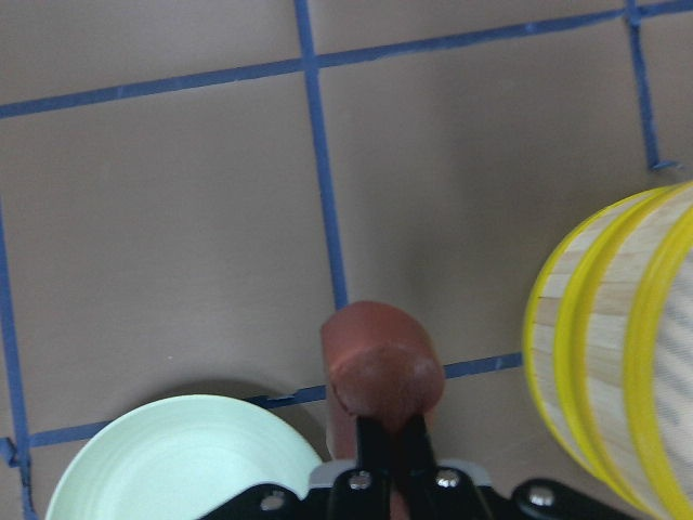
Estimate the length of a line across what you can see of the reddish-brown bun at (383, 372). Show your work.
True span ≈ 4.0 cm
Edges: (380, 302), (387, 428)
Apparent span = √((387 − 380)² + (428 − 302)²) = 126 px
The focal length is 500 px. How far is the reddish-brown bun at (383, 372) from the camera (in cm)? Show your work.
Distance = focal length × true span / apparent span = 500 × 4.0 / 126 = 15.9 cm
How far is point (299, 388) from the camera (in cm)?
36.5
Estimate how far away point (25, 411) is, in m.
0.36
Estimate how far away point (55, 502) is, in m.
0.33
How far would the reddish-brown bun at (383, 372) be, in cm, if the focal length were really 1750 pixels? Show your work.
Distance = focal length × true span / apparent span = 1750 × 4.0 / 126 = 55.6 cm
